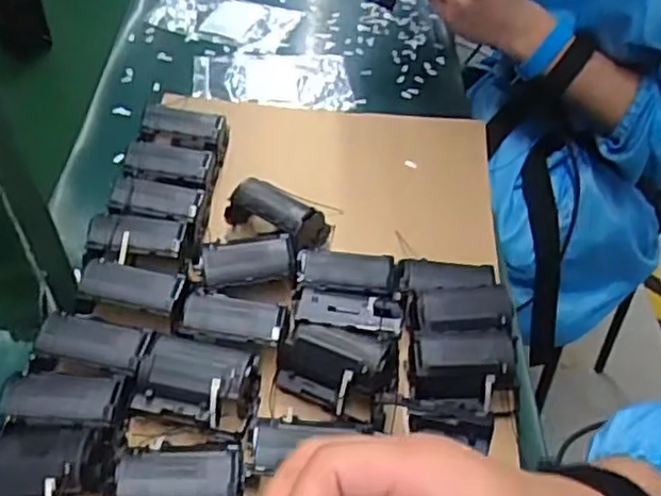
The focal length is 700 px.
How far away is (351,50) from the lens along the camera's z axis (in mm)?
763

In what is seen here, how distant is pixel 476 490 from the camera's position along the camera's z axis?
0.272 meters

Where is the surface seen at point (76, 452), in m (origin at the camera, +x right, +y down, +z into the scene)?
(-0.134, 0.109, 0.378)

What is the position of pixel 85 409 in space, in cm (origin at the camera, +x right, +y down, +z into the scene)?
(-13.6, 9.0, 39.9)

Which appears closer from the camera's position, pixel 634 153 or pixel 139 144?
pixel 139 144

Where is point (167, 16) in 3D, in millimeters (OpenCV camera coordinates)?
(-177, -253, 792)

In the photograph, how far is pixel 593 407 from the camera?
1.306m

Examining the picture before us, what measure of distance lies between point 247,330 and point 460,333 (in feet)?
0.445

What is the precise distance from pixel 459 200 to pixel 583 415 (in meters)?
0.744

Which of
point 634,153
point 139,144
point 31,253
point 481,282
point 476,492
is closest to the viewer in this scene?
point 476,492

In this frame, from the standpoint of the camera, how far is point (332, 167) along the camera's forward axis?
0.704 m

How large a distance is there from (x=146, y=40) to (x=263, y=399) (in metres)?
0.468

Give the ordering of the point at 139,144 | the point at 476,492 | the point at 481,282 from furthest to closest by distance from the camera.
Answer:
the point at 139,144 → the point at 481,282 → the point at 476,492

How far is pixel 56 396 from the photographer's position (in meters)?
0.402

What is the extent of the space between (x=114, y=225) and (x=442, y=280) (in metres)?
0.229

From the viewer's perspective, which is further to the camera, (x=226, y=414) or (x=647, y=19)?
(x=647, y=19)

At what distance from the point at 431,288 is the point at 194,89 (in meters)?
0.375

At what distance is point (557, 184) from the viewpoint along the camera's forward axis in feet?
2.571

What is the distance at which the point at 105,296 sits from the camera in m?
0.460

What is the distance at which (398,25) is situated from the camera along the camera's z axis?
31.45 inches

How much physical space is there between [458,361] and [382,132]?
1.000ft

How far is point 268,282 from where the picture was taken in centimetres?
48.9

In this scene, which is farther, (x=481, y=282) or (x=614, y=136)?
(x=614, y=136)
